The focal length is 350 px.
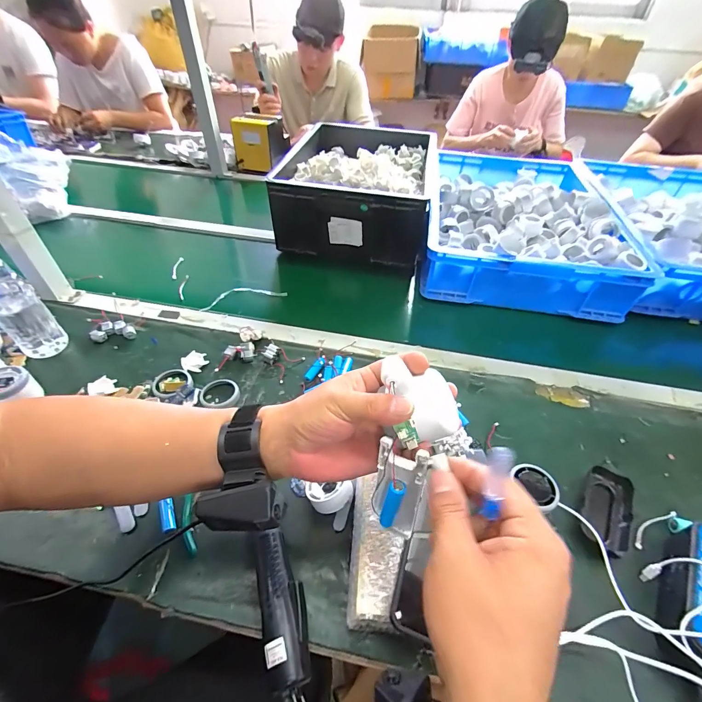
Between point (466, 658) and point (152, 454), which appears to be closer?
point (466, 658)

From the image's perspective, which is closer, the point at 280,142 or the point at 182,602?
the point at 182,602

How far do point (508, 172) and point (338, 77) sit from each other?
869mm

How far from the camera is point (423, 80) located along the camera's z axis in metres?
2.24

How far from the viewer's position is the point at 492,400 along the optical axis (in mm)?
564

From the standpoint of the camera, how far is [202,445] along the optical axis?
29.9 cm

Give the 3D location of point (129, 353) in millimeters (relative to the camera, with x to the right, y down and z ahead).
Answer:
(-386, 5, 616)

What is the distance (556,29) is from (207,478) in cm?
161.8

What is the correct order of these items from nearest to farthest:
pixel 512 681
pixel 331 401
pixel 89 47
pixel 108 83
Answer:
pixel 512 681 < pixel 331 401 < pixel 89 47 < pixel 108 83

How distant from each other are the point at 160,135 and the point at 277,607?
1619 millimetres

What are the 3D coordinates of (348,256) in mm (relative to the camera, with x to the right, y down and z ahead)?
(-5, -222, 832)

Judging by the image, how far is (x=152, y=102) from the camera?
4.637 ft

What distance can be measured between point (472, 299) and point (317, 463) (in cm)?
55.7

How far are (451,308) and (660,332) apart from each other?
0.45m

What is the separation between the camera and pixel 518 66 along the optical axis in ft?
3.80

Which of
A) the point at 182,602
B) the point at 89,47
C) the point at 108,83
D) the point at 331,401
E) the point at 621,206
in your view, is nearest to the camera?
the point at 331,401

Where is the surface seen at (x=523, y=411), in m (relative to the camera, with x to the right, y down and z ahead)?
(0.271, 0.095, 0.558)

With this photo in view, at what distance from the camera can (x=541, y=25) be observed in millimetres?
1131

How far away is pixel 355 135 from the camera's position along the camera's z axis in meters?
1.02

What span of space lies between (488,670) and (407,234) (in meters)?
0.73

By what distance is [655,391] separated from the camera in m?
0.58

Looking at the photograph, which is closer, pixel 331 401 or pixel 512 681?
pixel 512 681

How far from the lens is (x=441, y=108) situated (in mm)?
2359
